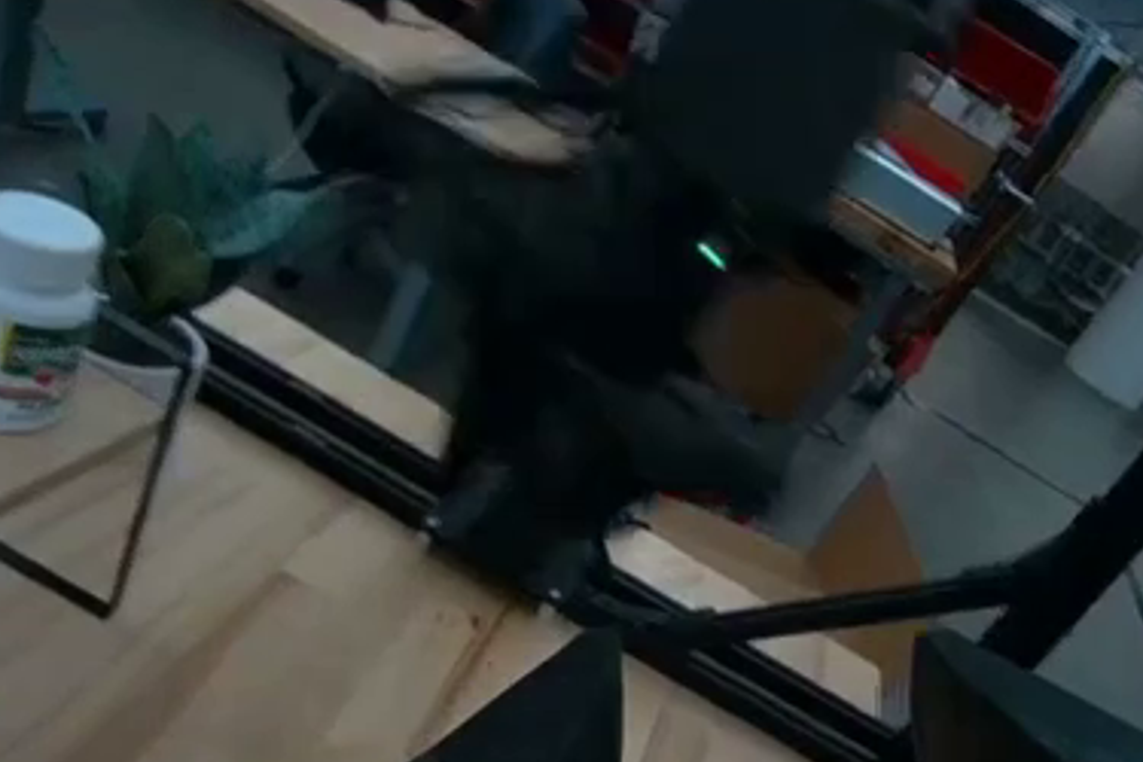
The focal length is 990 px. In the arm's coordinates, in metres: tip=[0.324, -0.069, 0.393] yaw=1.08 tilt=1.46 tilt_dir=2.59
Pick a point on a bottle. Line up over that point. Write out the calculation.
Bottle: pixel (35, 242)
Going straight down, the gripper lands: below the image
Gap right in the image ≈ -0.229 m
Gap up in the image ≈ 0.314 m
Image right, in the arm's axes = (cos(yaw), sin(yaw)) = (cos(1.08), sin(1.08)) = (0.471, 0.882)
Image up, in the arm's axes = (-sin(yaw), cos(yaw)) = (-0.882, 0.471)
Move = gap right × image right + gap up × image up = -0.229 × (0.471, 0.882) + 0.314 × (-0.882, 0.471) = (-0.385, -0.054) m
New position = tip + move = (0.324, -0.069) + (-0.385, -0.054) = (-0.061, -0.123) m
Length of the move = √((-0.385)² + (-0.054)²) = 0.389 m
Lined up to begin with (within 0.02 m)? 0.389 ≥ 0.02, so no
